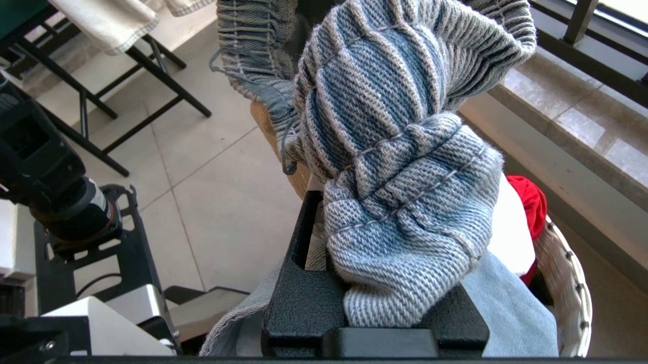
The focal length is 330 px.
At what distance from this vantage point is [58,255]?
534 mm

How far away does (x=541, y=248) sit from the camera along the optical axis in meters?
0.447

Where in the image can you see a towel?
(107,20)

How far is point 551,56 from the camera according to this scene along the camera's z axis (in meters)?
0.644

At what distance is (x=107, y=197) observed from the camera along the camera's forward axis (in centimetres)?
54.4

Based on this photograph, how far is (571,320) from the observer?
1.294ft

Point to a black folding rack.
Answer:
(152, 65)

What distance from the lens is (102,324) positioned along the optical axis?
0.866ft

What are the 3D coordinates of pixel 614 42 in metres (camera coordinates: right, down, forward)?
(0.513, -0.251, 0.569)

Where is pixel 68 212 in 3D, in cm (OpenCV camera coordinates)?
(-36.2, 4.0, 45.5)

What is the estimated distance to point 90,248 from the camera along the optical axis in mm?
532

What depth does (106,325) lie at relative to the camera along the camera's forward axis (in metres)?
0.270
